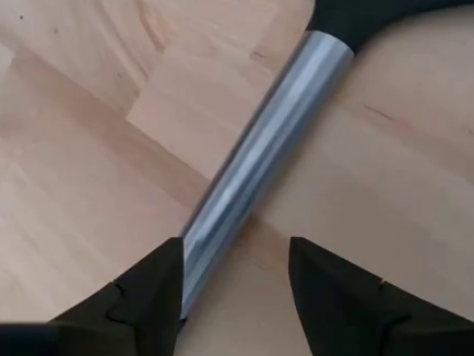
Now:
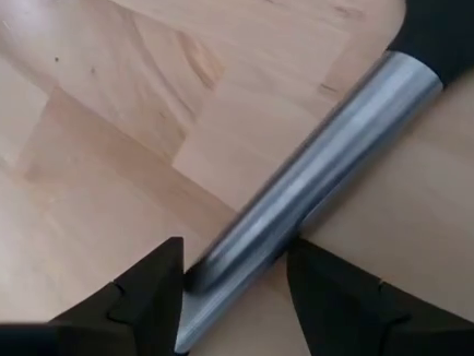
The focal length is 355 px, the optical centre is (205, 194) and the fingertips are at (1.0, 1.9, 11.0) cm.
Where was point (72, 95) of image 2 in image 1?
[37, 53]
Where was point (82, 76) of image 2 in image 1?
[46, 35]
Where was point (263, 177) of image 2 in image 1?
[226, 147]
